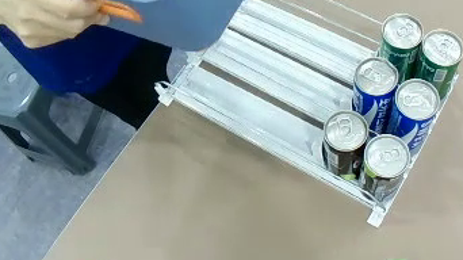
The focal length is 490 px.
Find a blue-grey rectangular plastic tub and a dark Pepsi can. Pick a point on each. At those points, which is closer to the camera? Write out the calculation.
Blue-grey rectangular plastic tub: at (188, 16), depth: about 45.5 cm
Dark Pepsi can: at (375, 80), depth: about 55.2 cm
Compare the depths: 45.5 < 55.2
Closer to the camera: blue-grey rectangular plastic tub
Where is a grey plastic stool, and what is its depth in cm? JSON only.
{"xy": [14, 103], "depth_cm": 139.0}
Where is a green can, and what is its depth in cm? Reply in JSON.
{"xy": [442, 50], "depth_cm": 55.2}
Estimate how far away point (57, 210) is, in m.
1.676
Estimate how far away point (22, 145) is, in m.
1.680
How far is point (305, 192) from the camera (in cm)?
65.8
